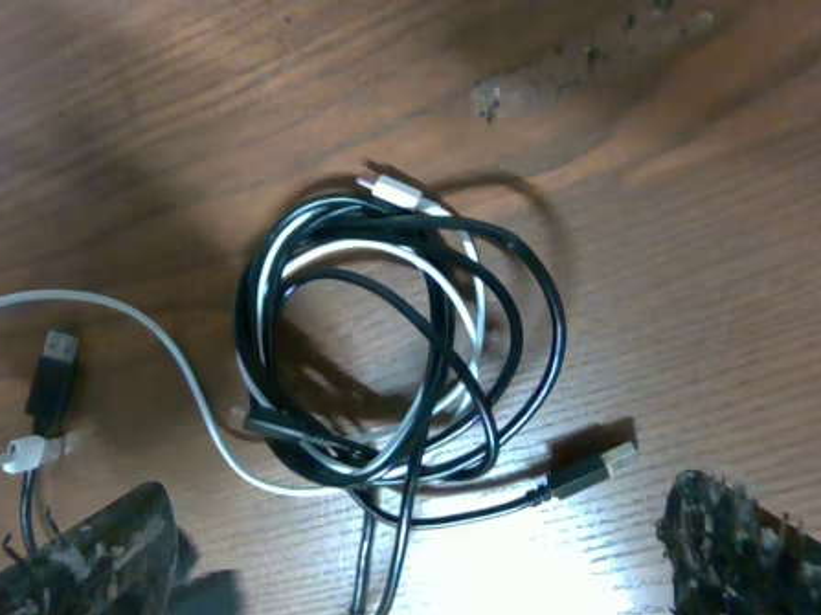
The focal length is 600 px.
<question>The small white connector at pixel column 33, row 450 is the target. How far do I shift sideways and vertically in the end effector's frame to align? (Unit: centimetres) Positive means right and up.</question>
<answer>-16.5, -8.7</answer>
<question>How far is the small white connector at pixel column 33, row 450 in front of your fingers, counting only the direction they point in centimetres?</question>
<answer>14.2</answer>
